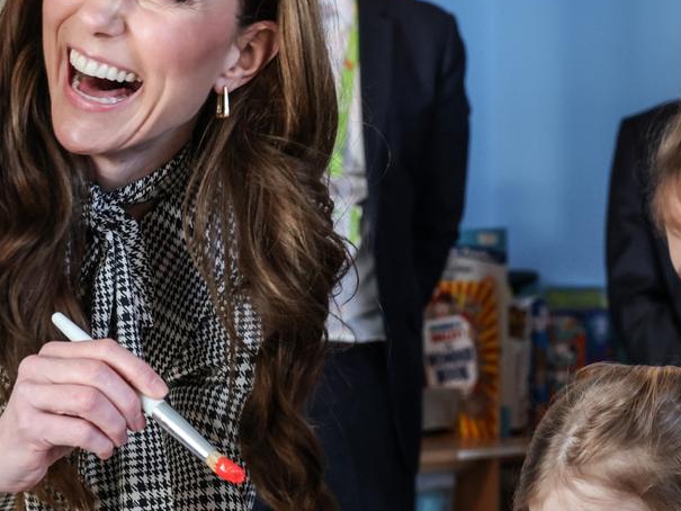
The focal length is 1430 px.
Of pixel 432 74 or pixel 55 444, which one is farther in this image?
pixel 432 74

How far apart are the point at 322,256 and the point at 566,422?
29 centimetres

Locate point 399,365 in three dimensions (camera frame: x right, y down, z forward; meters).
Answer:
(0.10, 0.19, 2.47)

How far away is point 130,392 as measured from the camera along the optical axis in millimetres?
1019

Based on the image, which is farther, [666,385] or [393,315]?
[393,315]

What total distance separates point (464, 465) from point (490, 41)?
1.28 m

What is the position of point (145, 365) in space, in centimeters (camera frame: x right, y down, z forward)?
(-14, 8, 102)

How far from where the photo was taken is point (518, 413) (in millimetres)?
3367

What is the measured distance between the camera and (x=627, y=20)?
3.55 metres

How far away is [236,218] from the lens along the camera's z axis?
4.46 feet

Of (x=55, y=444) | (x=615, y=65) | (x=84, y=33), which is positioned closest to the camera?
(x=55, y=444)

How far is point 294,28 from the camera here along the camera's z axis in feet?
4.59

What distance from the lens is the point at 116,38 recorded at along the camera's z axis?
129 centimetres

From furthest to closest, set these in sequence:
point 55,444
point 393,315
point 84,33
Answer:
point 393,315 > point 84,33 > point 55,444

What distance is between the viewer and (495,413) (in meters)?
3.30

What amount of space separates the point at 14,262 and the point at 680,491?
64cm

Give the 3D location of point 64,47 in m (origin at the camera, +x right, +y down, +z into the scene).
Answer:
(-0.25, -0.19, 1.30)

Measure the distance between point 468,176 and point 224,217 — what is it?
8.76 feet

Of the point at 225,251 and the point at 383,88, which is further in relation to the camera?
the point at 383,88

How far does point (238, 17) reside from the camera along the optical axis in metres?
1.38

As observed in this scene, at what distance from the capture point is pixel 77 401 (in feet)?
3.30

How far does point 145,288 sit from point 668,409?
1.66 ft

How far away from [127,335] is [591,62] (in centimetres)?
258
